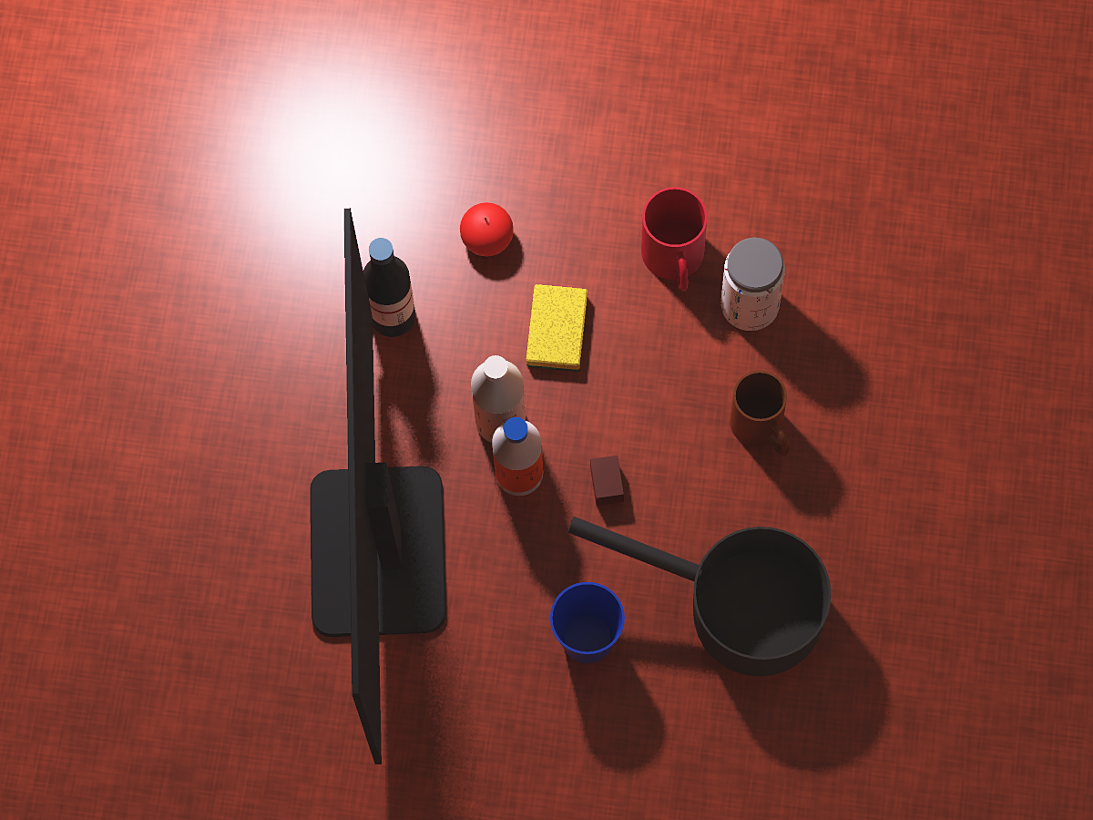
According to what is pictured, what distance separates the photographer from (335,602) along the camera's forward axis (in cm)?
378.0

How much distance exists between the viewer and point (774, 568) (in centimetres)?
379.1

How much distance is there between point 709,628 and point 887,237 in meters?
0.585

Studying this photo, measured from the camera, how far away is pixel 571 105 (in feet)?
13.160

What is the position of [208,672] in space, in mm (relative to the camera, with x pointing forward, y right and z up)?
(3764, -426, -331)

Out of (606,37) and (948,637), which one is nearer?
(948,637)

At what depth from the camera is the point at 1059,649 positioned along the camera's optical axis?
3755 mm

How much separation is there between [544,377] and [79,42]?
2.612 ft

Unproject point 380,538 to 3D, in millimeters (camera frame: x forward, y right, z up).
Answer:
(3663, -204, -158)

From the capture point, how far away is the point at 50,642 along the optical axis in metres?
3.780

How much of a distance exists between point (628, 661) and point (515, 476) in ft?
0.893

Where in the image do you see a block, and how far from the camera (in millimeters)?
(607, 480), 3805 millimeters

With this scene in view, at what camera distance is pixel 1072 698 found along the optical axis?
12.252 feet

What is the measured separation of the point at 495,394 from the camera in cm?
370.7

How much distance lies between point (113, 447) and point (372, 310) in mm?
382

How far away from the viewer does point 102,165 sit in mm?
3994

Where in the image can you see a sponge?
[556,328]

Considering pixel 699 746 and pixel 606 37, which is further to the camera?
pixel 606 37
